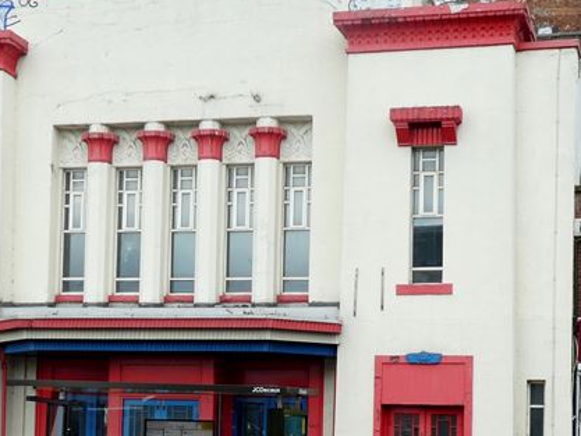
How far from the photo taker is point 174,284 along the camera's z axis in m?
35.0

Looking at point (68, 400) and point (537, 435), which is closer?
point (68, 400)

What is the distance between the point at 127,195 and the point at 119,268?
64.3 inches

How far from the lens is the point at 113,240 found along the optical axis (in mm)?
35288

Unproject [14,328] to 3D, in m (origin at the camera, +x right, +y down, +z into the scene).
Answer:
(-5.83, 2.33, 33.47)

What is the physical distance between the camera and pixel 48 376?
34966 millimetres

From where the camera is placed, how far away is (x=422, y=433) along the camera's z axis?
32420 millimetres

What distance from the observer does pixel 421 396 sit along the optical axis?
3221 cm

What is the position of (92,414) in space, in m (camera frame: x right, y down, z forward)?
(-2.85, 2.83, 22.79)

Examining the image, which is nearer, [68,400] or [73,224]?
[68,400]

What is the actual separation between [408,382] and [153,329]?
5345 mm

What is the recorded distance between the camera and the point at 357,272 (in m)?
32.8

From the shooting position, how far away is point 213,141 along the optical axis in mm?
34335

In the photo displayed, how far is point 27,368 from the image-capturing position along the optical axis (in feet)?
115

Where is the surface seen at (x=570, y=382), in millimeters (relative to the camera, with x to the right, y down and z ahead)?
(5572, 3272, 31641)

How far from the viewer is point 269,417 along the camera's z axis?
21.3m

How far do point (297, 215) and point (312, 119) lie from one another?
211 centimetres

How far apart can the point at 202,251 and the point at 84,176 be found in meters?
3.55

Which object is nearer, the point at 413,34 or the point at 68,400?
the point at 68,400

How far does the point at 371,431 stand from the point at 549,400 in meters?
3.64

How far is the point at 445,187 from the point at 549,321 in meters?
3.44
